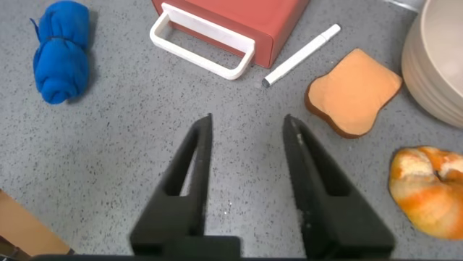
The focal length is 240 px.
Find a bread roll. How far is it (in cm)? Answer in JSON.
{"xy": [428, 189], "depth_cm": 25.5}
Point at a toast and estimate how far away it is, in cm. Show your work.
Position in the image: (353, 91)
Edge pixels: (326, 74), (378, 112)
Size in pixels = √((378 − 326)² + (112 − 74)²) = 64 px
Physical size ≈ 8.3 cm
Distance = focal length × physical size / size in pixels = 240 × 8.3 / 64 = 31.1 cm
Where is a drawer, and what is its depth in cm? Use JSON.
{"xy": [231, 17], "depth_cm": 28.9}
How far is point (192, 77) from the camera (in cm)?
35.9
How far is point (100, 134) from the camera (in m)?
0.345
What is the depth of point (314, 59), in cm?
35.3
